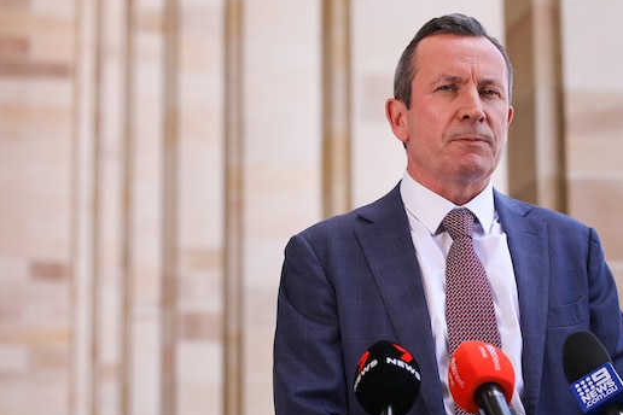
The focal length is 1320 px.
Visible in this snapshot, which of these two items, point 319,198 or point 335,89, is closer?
point 335,89

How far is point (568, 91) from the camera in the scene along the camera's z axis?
4.15 metres

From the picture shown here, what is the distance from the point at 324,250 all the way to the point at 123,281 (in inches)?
338

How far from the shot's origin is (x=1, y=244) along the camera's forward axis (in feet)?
38.3

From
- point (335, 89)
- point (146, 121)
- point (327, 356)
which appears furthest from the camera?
point (146, 121)

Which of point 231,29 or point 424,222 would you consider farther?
point 231,29

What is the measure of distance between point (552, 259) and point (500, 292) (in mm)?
155

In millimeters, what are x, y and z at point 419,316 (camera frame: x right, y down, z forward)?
(237, 240, 2892)

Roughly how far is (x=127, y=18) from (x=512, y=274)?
9307 mm

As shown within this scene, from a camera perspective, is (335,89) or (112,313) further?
(112,313)

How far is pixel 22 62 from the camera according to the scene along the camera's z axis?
12073 mm

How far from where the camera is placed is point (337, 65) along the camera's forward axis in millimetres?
6001

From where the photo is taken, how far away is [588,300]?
3.02 m

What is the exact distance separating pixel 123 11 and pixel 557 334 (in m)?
9.82

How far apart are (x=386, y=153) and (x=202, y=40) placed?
3.88 metres

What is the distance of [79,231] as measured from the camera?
11858 mm

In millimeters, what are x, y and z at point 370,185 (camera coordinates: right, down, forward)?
(262, -100, 5915)

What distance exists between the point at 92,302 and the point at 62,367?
68 cm

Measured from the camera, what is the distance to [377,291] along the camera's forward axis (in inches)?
116

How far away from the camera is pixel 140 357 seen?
35.2ft

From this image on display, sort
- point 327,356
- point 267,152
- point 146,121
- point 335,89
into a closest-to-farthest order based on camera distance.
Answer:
point 327,356 < point 335,89 < point 267,152 < point 146,121

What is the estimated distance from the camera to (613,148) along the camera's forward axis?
4122mm

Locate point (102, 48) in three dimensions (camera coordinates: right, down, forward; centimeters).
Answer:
(-191, -145, 1218)
